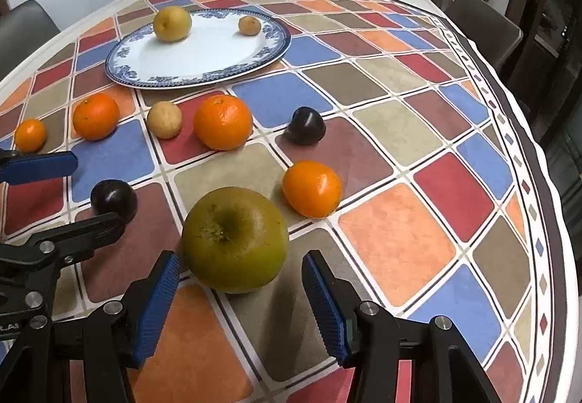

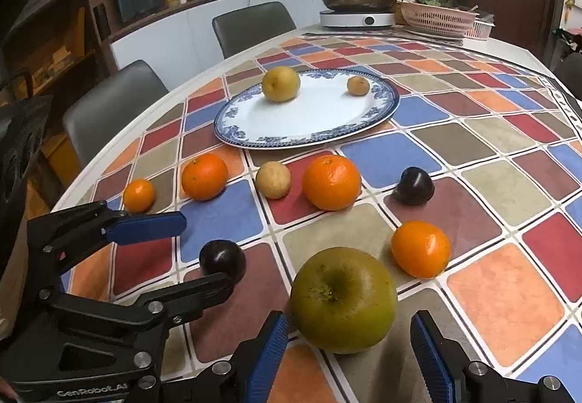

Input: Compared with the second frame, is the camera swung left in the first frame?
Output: no
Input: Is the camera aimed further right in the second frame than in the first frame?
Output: no
